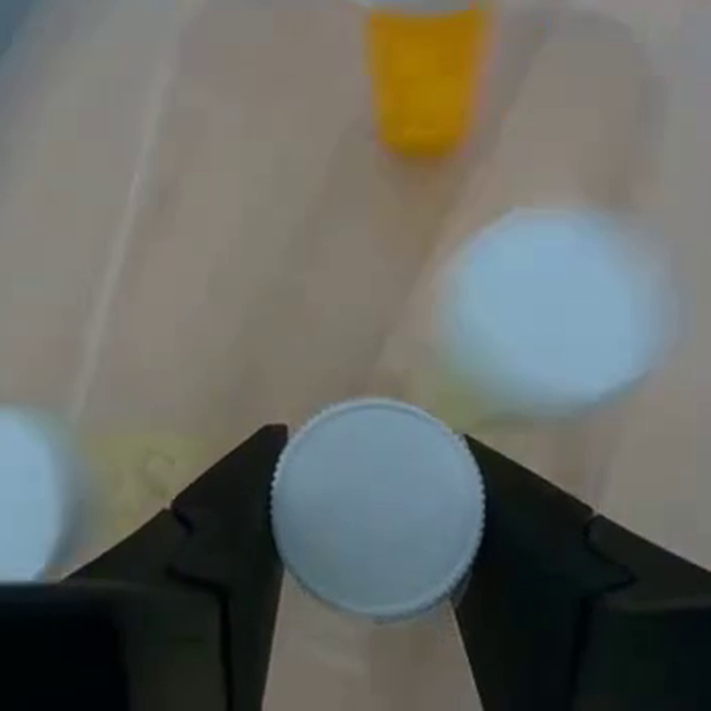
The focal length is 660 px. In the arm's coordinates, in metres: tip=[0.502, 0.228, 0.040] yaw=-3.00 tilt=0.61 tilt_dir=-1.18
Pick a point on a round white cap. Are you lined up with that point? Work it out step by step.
Round white cap: at (379, 510)
Where the gripper would land if it went straight down: (371, 465)
Offset right in the picture: about 0.004 m
Offset up in the picture: about -0.007 m
Picture right, in the arm's axes = (cos(yaw), sin(yaw)) = (cos(-3.00), sin(-3.00)) = (-0.990, -0.141)
Picture up, in the arm's axes = (-sin(yaw), cos(yaw)) = (0.141, -0.990)
Move = offset right * picture right + offset up * picture up = 0.004 * (-0.990, -0.141) + (-0.007) * (0.141, -0.990) = (-0.005, 0.006) m
Goal = tip + move = (0.502, 0.228) + (-0.005, 0.006) = (0.497, 0.234) m
Distance to move = sqrt((-0.005)^2 + 0.006^2) = 0.008 m
Lined up (within 0.02 m)? 0.008 < 0.02, so yes
